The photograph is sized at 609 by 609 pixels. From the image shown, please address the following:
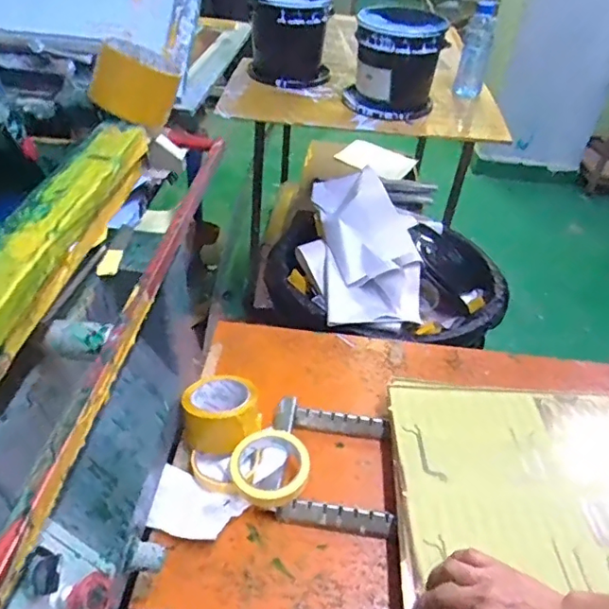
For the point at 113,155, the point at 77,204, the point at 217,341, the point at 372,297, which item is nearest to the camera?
the point at 77,204

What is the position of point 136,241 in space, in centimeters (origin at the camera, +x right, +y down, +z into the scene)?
(-19.9, -7.5, 64.7)

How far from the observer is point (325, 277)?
1.14m

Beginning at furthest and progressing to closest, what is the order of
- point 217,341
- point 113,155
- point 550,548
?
point 217,341, point 550,548, point 113,155

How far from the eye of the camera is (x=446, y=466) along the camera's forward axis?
0.70 m

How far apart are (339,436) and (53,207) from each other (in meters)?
0.52

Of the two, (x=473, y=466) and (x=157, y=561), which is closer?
(x=157, y=561)

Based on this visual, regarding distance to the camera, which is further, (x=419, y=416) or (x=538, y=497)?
(x=419, y=416)

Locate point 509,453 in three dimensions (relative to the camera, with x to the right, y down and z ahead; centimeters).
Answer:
(27.8, 20.2, 73.7)

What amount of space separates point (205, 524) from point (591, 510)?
18.89 inches

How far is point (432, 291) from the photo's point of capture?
4.000 ft

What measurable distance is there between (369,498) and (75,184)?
0.52 meters

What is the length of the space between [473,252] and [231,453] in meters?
0.82

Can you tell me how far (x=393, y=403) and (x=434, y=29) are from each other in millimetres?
858

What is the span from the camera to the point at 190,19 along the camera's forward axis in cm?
113.4

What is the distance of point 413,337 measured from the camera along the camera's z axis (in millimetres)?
1078

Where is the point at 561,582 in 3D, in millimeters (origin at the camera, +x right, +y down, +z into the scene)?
(283, 306, 601)

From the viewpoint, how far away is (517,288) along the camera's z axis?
2332 mm

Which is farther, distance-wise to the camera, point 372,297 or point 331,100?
point 331,100

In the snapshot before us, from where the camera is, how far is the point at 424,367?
0.92m

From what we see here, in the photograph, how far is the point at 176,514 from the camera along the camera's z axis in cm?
66.7

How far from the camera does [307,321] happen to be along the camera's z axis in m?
1.11

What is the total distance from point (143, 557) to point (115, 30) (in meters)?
1.07
